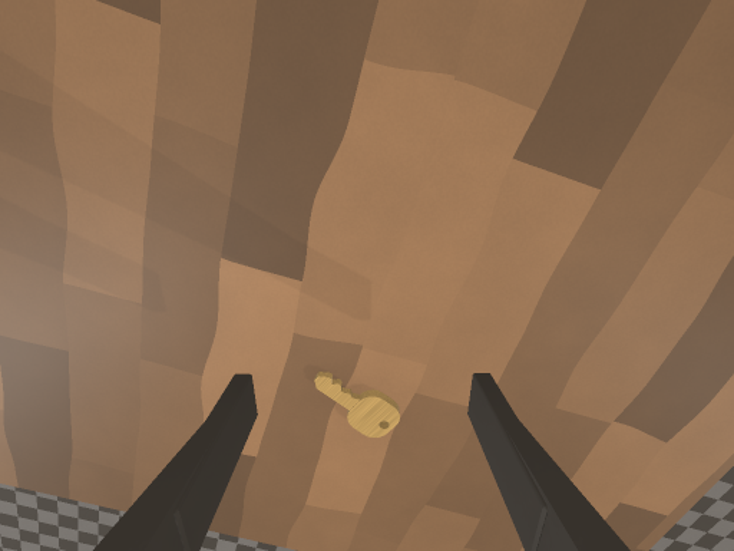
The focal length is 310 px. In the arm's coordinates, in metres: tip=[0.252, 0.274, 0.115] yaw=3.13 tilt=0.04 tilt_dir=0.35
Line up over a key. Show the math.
Key: pixel (361, 406)
Where the gripper would land: (365, 346)
Offset right in the picture ≈ -0.002 m
Offset up in the picture ≈ -0.024 m
Picture right, in the arm's axes = (cos(yaw), sin(yaw)) = (cos(3.13), sin(3.13)) = (-1.000, 0.012)
Picture up, in the arm's axes = (-sin(yaw), cos(yaw)) = (-0.012, -1.000)
Move = offset right × picture right + offset up × picture up = -0.002 × (-1.000, 0.012) + (-0.024) × (-0.012, -1.000) = (0.002, 0.024) m
Target = tip + move = (0.252, 0.274) + (0.002, 0.024) = (0.254, 0.298) m
Distance to move = √(0.002² + 0.024²) = 0.024 m
Lined up before moving (within 0.02 m)? 0.024 ≥ 0.02, so no
